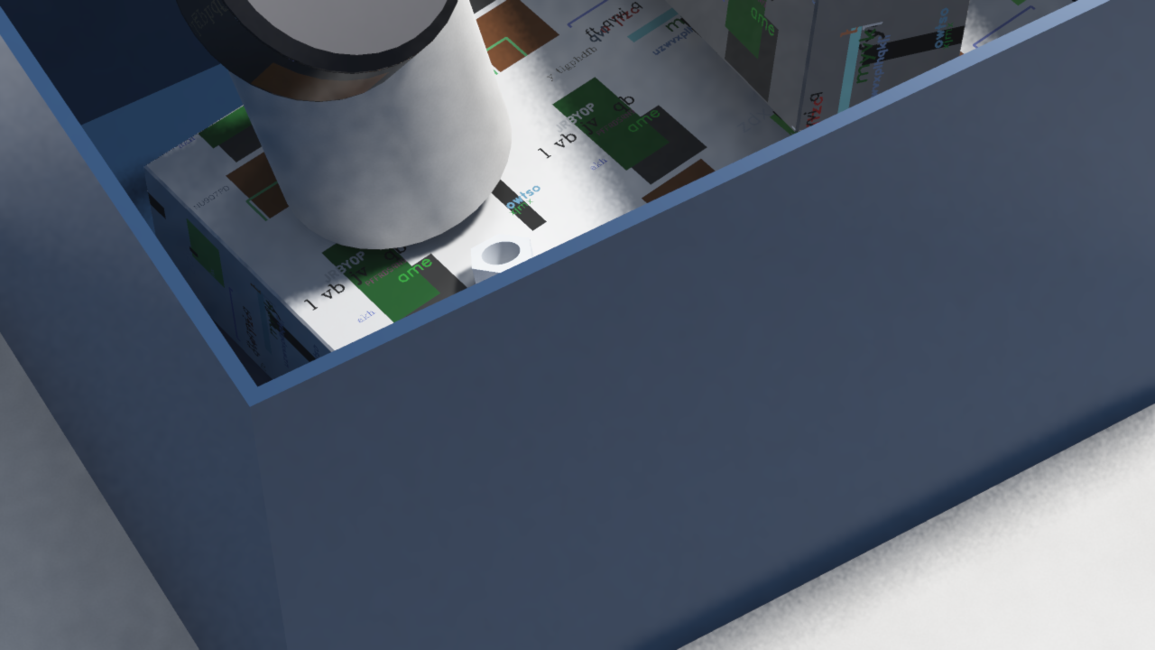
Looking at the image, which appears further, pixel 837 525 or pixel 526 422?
pixel 837 525

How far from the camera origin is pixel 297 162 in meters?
1.154

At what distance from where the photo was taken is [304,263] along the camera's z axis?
1186 millimetres

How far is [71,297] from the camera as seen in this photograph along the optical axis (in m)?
1.103

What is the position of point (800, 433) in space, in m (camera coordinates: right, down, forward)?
(0.067, 0.033, 1.107)

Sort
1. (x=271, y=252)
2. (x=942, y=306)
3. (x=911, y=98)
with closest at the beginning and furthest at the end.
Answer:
(x=911, y=98) < (x=942, y=306) < (x=271, y=252)

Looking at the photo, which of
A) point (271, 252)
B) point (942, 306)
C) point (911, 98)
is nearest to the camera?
point (911, 98)

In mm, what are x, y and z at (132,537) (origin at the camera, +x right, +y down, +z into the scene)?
(-144, 69, 1187)

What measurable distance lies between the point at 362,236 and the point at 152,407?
5.43 inches

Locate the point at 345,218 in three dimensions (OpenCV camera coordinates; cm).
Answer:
(-7.4, -3.4, 117.2)

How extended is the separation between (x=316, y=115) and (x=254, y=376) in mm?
133

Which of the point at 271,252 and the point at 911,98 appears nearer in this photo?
the point at 911,98

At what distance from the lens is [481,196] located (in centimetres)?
118.4

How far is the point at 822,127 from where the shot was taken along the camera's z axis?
100.3cm

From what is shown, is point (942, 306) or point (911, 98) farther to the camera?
point (942, 306)

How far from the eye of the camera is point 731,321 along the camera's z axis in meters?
1.043

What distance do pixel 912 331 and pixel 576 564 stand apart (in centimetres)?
12.3

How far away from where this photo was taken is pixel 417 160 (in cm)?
115.1

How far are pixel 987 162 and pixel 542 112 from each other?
0.214 metres

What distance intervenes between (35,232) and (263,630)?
0.480ft

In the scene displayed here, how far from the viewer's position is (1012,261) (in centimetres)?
110.2

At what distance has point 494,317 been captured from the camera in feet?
3.211

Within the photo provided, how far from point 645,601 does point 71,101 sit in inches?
11.86
